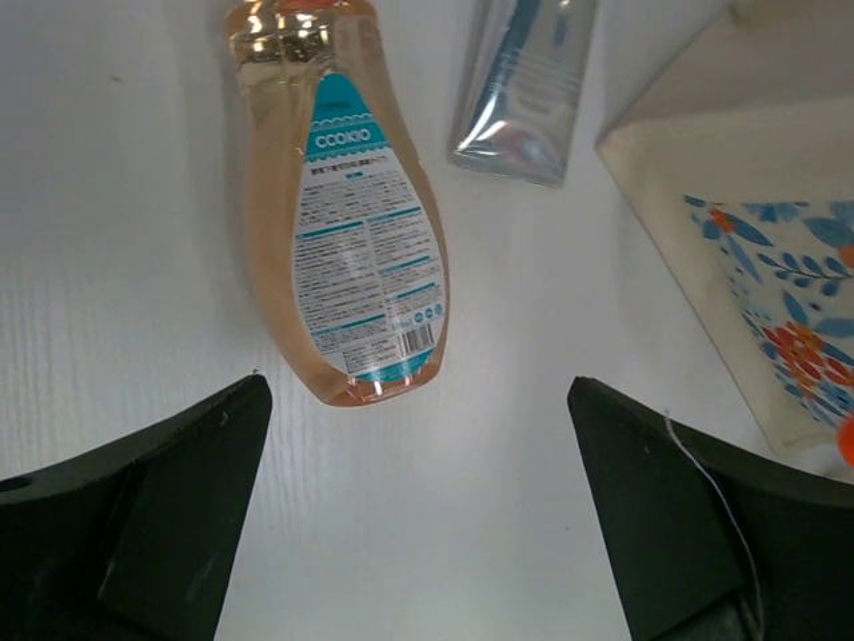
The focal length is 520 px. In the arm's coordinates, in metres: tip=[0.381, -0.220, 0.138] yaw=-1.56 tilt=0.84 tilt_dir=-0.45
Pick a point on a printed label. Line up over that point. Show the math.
Printed label: pixel (368, 274)
Where the gripper would land: (342, 348)
Offset right in the image ≈ 0.010 m
Offset up in the image ≈ 0.030 m
Image right, in the arm's axes = (cos(yaw), sin(yaw)) = (cos(-1.56), sin(-1.56)) = (0.011, -1.000)
Image up, in the arm's axes = (-sin(yaw), cos(yaw)) = (1.000, 0.011)
Move = offset right × image right + offset up × image up = 0.010 × (0.011, -1.000) + 0.030 × (1.000, 0.011) = (0.030, -0.010) m
New position = tip + move = (0.381, -0.220) + (0.030, -0.010) = (0.411, -0.230) m
Length of the move = √(0.030² + (-0.010)²) = 0.032 m
Lined up before the move (within 0.02 m)? 0.032 ≥ 0.02, so no
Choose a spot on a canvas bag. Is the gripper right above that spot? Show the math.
Canvas bag: pixel (730, 159)
Where the gripper would land: (342, 348)
Offset right in the image ≈ 0.194 m
Offset up in the image ≈ 0.089 m
Image right, in the arm's axes = (cos(yaw), sin(yaw)) = (cos(-1.56), sin(-1.56)) = (0.011, -1.000)
Image up, in the arm's axes = (-sin(yaw), cos(yaw)) = (1.000, 0.011)
Move = offset right × image right + offset up × image up = 0.194 × (0.011, -1.000) + 0.089 × (1.000, 0.011) = (0.091, -0.193) m
New position = tip + move = (0.381, -0.220) + (0.091, -0.193) = (0.472, -0.413) m
Length of the move = √(0.091² + (-0.193)²) = 0.213 m
Lined up (within 0.02 m)? 0.213 ≥ 0.02, so no
